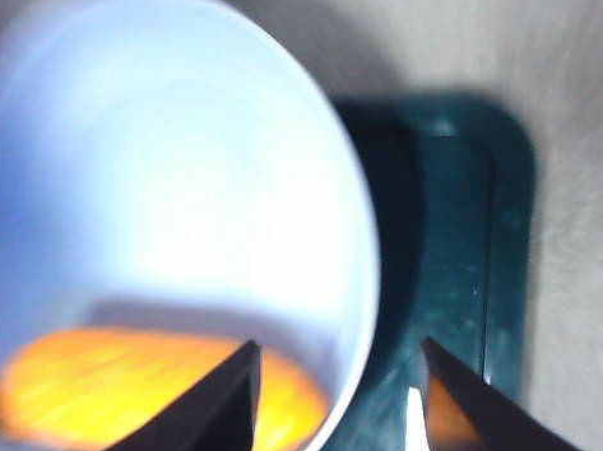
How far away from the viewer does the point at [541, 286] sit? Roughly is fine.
18 cm.

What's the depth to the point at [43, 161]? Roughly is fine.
25 cm.

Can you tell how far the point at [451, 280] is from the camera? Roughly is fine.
19 cm.

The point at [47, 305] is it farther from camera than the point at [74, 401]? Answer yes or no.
Yes.

